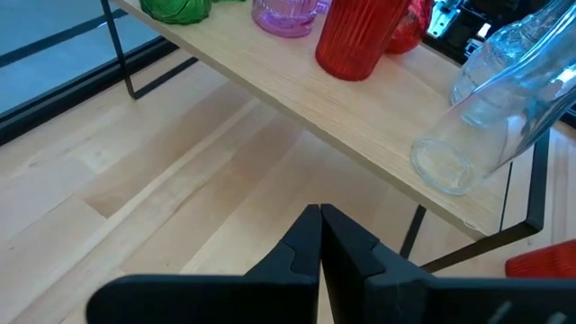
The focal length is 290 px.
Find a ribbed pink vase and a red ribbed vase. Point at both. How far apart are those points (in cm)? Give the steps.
Ribbed pink vase: at (284, 17), depth ≈ 27.3 cm
Red ribbed vase: at (363, 21), depth ≈ 23.1 cm
Gap in the image plane ≈ 6.8 cm
Depth gap = 27.3 - 23.1 = 4.2 cm
Straight-line distance = sqrt(gap in the image plane^2 + depth gap^2) = sqrt(6.8^2 + 4.2^2) = 8.0 cm
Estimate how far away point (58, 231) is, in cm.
28.2
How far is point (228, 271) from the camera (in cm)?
29.9
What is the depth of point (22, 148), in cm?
31.7
